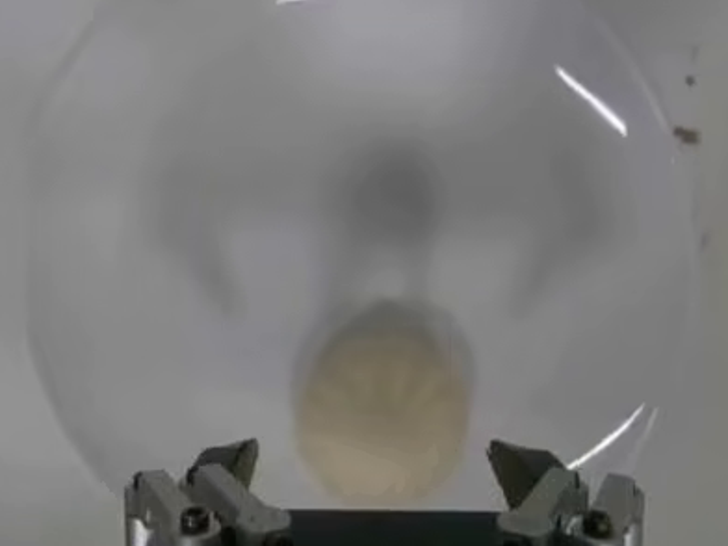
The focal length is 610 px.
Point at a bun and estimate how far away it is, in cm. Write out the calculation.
Location: (383, 405)
Edge pixels: (294, 401), (470, 401)
Apparent size = 470 - 294 = 176 px
True size ≈ 8.6 cm
Distance from the camera = focal length * true size / apparent size = 610 * 8.6 / 176 = 29.8 cm
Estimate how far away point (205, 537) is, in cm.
14.2
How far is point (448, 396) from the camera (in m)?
0.299
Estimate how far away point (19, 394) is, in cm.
28.3
